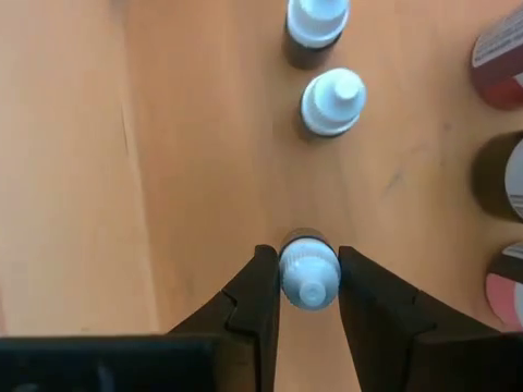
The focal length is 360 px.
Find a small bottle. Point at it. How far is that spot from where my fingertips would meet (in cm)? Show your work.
Where the fingertips would meet: pixel (308, 258), depth ≈ 10.9 cm
Small bottle: pixel (307, 270), depth ≈ 8.9 cm
Forward = object depth − fingertip depth = 8.9 − 10.9 = -2.0 cm
Right of the fingertips ≈ -0.2 cm
Down from the fingertips ≈ 0.0 cm
Straight-line distance = √(forward² + right² + down²) = √((-2.0)² + (-0.2)² + 0.0²) = 2.0 cm
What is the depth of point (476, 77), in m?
0.132
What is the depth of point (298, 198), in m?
0.136
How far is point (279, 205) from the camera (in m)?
0.136
